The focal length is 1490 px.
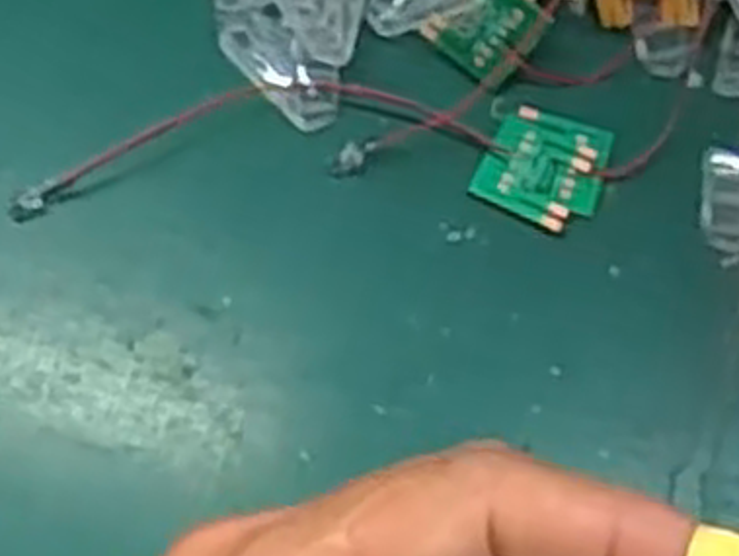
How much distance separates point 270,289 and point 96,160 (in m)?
0.057

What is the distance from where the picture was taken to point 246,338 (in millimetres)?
370

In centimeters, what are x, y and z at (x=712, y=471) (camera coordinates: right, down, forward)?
(8.3, 4.6, 35.7)

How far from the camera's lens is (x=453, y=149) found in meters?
0.380

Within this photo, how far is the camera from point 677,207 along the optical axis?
0.376 metres

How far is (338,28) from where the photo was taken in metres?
0.387

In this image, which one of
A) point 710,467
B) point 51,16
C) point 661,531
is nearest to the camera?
point 661,531

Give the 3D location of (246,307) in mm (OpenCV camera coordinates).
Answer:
(-30, 7, 372)

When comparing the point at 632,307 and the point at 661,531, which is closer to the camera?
the point at 661,531

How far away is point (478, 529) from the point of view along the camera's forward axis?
221 millimetres

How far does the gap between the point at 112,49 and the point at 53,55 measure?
15 millimetres

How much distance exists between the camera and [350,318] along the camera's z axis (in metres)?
0.371

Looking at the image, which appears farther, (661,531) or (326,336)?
(326,336)

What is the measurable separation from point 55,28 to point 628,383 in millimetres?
176

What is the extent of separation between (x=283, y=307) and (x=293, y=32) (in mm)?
73

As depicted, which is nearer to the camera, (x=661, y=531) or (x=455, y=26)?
(x=661, y=531)

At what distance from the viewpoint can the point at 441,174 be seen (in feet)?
1.243

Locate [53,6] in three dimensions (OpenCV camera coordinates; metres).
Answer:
(-0.084, -0.072, 0.398)

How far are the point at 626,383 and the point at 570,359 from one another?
0.015 m

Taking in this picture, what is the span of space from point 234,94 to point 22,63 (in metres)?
0.057

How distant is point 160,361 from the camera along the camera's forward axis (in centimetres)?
36.8

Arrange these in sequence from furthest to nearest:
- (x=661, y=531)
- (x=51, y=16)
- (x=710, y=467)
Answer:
1. (x=51, y=16)
2. (x=710, y=467)
3. (x=661, y=531)

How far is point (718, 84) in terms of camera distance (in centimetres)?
38.5
